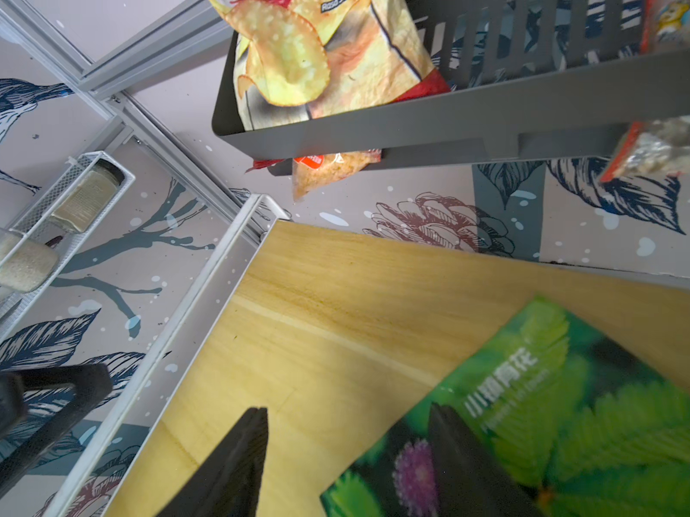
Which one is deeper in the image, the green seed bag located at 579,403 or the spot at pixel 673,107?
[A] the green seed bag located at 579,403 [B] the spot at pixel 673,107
[B]
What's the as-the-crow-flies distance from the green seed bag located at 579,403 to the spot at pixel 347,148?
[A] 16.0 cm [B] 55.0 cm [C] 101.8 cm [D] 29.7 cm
[A]
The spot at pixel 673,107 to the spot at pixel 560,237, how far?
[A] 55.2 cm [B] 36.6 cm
[B]
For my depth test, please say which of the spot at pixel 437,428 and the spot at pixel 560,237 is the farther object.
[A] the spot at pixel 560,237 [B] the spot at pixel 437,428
[A]
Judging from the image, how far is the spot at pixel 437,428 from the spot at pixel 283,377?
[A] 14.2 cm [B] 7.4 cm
[B]
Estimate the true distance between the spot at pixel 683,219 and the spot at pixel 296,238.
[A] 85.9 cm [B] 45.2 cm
[B]
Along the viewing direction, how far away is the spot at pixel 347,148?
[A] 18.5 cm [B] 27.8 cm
[A]
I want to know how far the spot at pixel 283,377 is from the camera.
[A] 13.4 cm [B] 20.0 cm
[A]
